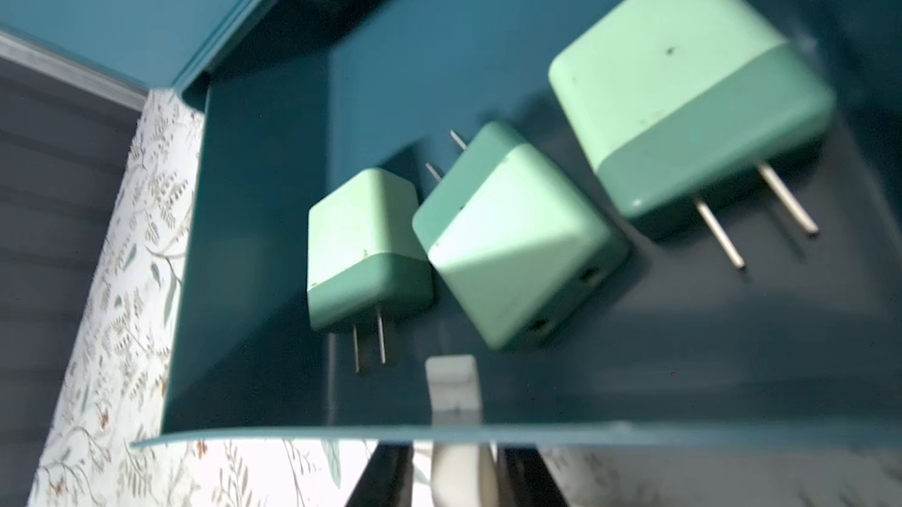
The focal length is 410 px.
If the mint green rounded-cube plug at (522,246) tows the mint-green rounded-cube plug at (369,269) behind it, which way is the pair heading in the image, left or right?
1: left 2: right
2: right

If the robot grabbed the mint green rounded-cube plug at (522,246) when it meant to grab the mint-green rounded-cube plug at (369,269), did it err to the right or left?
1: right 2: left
1: right

